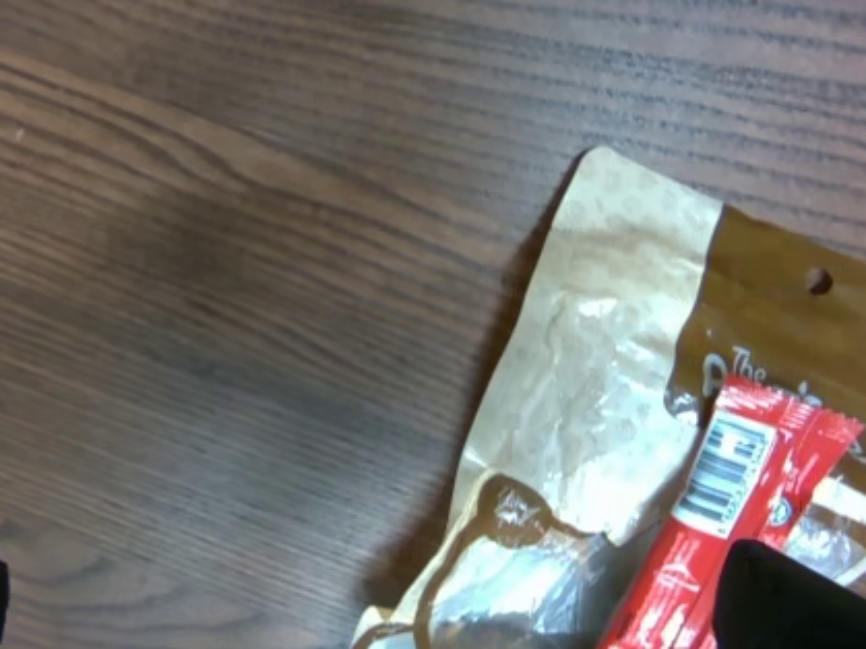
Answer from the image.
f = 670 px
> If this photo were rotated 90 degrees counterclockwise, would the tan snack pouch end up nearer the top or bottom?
top
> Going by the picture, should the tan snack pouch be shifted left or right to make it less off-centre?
left
